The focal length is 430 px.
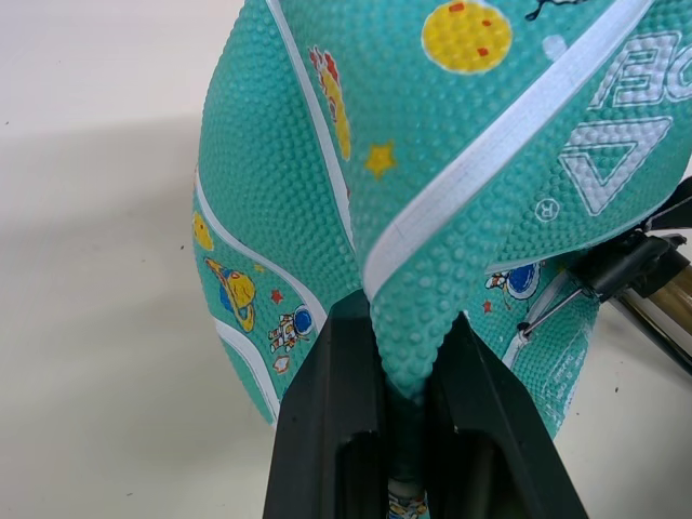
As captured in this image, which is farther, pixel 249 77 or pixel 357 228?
pixel 249 77

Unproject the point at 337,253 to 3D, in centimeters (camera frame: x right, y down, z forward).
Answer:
(-0.2, -0.1, 10.3)

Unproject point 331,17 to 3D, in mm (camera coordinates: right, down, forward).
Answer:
(-2, -38, 68)

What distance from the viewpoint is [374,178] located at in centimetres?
6.3

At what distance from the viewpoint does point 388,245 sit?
0.201 ft

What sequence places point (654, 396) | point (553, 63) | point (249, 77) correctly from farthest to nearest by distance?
1. point (654, 396)
2. point (249, 77)
3. point (553, 63)

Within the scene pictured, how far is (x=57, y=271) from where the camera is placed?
0.196 meters

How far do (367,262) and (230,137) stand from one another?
0.188 feet

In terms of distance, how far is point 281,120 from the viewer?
0.098m

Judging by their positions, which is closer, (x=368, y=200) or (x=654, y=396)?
(x=368, y=200)

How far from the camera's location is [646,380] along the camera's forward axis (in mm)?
218

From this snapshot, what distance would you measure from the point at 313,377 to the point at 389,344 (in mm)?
12

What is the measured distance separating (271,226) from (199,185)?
0.095ft

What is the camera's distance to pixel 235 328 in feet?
0.451

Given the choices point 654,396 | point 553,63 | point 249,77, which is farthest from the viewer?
point 654,396

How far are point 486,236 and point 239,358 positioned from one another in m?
0.104

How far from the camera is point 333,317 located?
74mm

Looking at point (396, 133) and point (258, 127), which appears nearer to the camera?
point (396, 133)

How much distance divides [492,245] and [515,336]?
94mm

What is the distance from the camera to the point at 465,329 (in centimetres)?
7.1

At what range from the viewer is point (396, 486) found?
0.230 ft

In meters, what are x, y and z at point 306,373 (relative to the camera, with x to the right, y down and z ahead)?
(-0.006, 0.018, 0.065)

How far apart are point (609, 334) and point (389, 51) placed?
0.748ft
